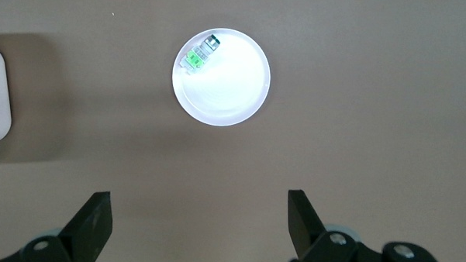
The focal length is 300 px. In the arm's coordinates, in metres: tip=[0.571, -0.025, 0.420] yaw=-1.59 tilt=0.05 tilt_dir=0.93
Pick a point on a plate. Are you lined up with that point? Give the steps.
Plate: at (227, 91)
Spot straight below the gripper: (220, 98)
Error right in the image ~ 0.015 m
Error up in the image ~ 0.013 m
Image right, in the arm's axes = (cos(yaw), sin(yaw)) = (cos(-1.59), sin(-1.59)) = (-0.019, -1.000)
Image up, in the arm's axes = (-sin(yaw), cos(yaw)) = (1.000, -0.019)
Move = error right * image right + error up * image up = 0.015 * (-0.019, -1.000) + 0.013 * (1.000, -0.019) = (0.013, -0.015) m
Goal = tip + move = (0.571, -0.025) + (0.013, -0.015) = (0.584, -0.040) m
Length of the move = sqrt(0.013**2 + (-0.015)**2) = 0.01985 m
Lined up (within 0.02 m)? 0.01985 < 0.02, so yes
